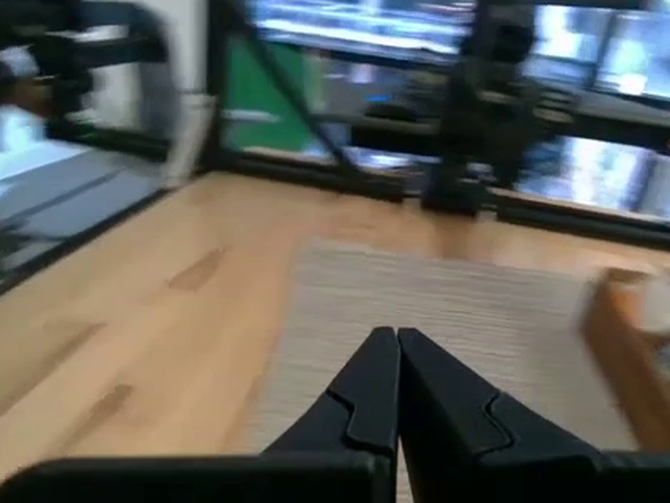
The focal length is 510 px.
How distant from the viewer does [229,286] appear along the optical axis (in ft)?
1.51

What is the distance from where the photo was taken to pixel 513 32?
0.54 meters

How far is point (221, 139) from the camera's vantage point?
767mm

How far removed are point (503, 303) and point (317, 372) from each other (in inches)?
8.95

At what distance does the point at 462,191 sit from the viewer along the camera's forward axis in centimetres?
72.9

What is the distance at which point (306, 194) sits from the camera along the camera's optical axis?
2.378 feet

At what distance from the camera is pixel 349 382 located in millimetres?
77

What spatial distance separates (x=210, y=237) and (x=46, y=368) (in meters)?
0.24

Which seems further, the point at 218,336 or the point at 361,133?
the point at 361,133

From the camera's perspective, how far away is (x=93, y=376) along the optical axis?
0.33m

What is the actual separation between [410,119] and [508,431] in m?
0.96

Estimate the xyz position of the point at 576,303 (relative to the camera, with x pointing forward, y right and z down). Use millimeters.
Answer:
(520, 251, 54)

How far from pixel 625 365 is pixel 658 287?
0.09 m

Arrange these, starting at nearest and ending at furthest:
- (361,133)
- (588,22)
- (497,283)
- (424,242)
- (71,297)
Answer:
(71,297) < (497,283) < (424,242) < (361,133) < (588,22)

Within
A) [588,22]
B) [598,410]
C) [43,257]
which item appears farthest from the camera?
[588,22]

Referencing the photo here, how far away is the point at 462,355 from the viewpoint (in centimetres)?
40.6

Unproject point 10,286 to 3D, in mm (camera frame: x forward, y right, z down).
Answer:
(414, -258, 28)

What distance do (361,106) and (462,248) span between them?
1.690 feet

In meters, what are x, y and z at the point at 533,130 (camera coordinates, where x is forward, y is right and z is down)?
(0.551, 0.217, -0.132)

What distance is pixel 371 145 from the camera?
100.1cm

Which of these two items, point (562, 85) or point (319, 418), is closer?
point (319, 418)

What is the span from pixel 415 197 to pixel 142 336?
0.47m
